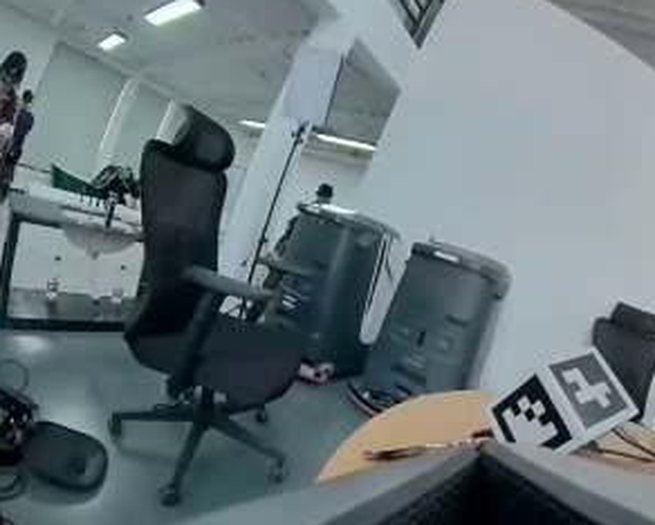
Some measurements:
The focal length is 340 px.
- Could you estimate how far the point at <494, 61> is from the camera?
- 2.44 metres.
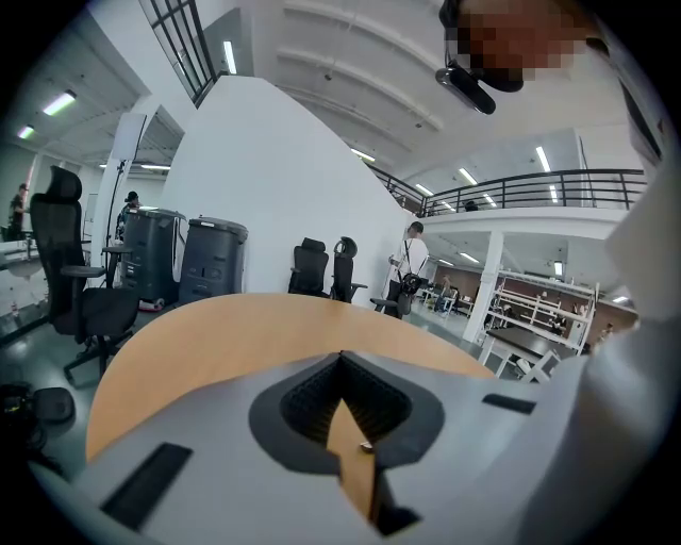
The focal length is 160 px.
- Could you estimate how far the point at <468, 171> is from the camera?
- 5.06 metres.
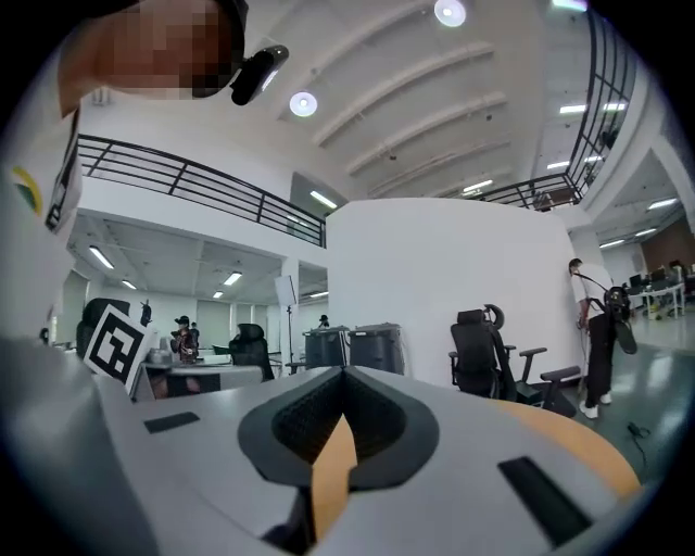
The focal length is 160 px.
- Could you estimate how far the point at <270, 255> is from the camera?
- 2.73 metres.
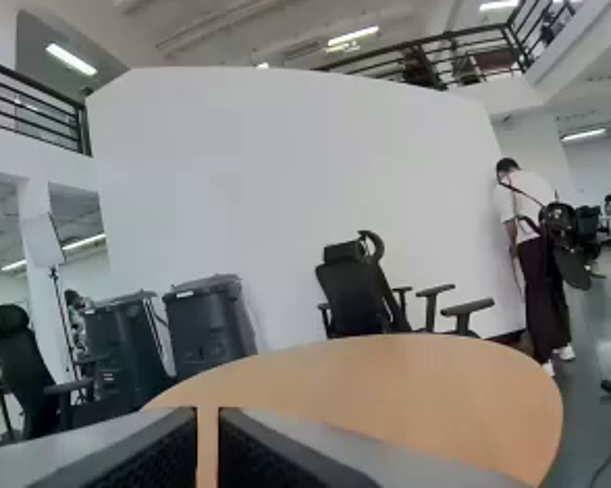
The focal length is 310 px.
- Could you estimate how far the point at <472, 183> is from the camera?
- 2.92 metres.
